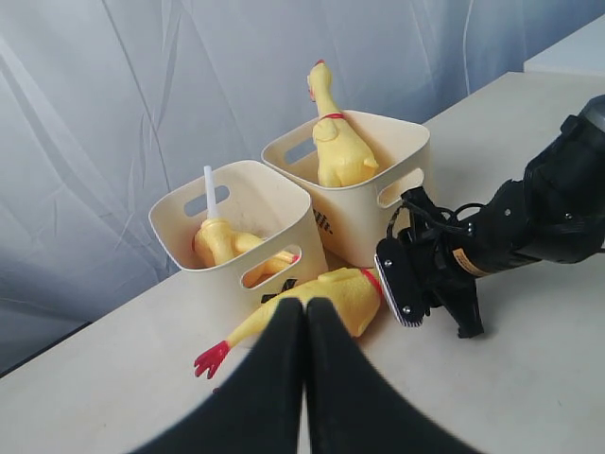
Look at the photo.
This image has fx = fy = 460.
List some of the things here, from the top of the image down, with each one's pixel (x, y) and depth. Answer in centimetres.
1. yellow rubber chicken: [345, 159]; 63.9 cm
2. beige plastic bin: [261, 201]; 74.5 cm
3. beige plastic bin: [351, 220]; 59.5 cm
4. yellow rubber chicken: [216, 243]; 62.4 cm
5. yellow rubber chicken: [356, 295]; 53.4 cm

